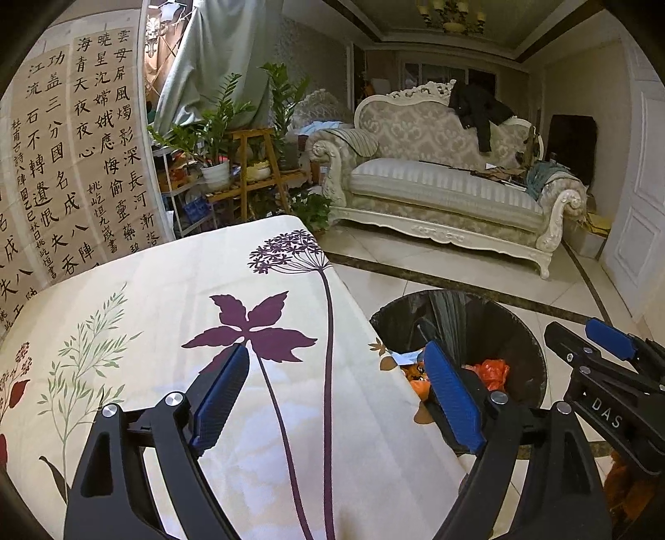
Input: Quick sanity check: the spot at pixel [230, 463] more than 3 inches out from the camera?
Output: Yes
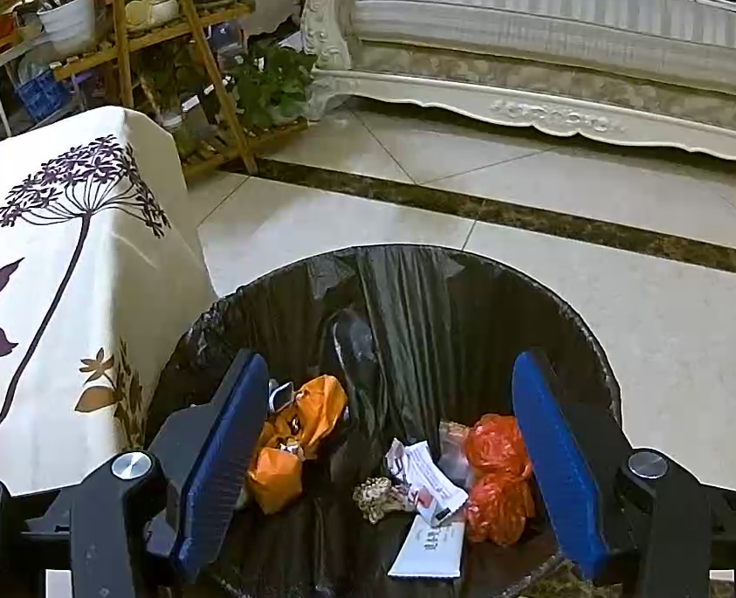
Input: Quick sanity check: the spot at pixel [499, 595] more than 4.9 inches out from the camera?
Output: Yes
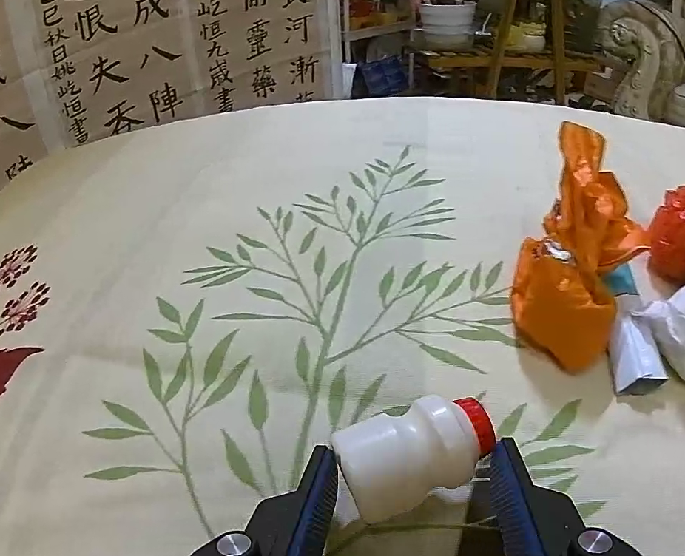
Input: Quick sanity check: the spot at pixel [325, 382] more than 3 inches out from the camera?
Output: Yes
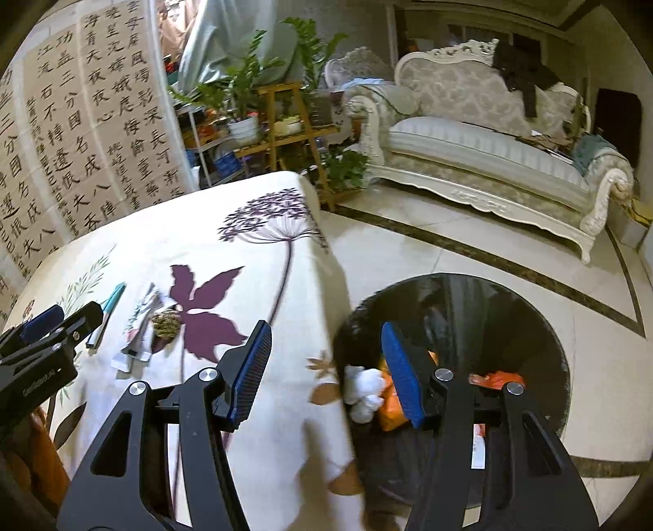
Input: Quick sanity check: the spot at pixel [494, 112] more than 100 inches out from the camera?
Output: No
